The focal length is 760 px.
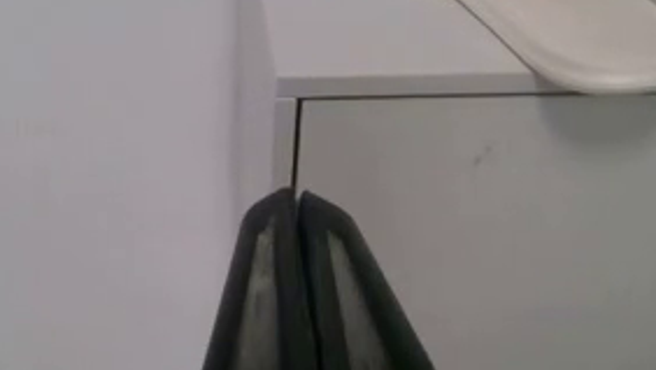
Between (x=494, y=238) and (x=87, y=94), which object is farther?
(x=87, y=94)

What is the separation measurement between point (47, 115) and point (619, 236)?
0.408m

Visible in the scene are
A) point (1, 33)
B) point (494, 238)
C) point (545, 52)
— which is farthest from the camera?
point (1, 33)

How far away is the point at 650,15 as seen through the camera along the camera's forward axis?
1.065 ft

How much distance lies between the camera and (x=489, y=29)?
0.324 m

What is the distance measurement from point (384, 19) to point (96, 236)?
15.49 inches

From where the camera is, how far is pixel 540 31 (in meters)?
0.306

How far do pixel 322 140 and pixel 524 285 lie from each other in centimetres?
15.0

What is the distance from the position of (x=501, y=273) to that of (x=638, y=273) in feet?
0.246

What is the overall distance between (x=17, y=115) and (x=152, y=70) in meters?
0.111

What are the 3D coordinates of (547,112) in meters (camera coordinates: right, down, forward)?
(0.090, -0.029, 0.331)

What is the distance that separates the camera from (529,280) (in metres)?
0.398

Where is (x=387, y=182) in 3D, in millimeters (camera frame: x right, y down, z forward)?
(25, -1, 337)

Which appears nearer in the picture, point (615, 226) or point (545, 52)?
point (545, 52)

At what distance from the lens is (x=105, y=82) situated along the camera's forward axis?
1.845 feet

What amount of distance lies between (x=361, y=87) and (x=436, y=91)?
0.031 metres

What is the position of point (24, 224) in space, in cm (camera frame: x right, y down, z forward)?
(-25.8, 3.3, 62.0)

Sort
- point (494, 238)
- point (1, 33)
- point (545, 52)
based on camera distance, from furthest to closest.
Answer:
point (1, 33) > point (494, 238) > point (545, 52)

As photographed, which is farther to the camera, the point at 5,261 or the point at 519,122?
the point at 5,261

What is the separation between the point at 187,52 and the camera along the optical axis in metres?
0.559

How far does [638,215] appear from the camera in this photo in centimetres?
38.3

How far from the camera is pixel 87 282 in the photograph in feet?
2.186

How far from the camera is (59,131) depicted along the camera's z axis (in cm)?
57.8
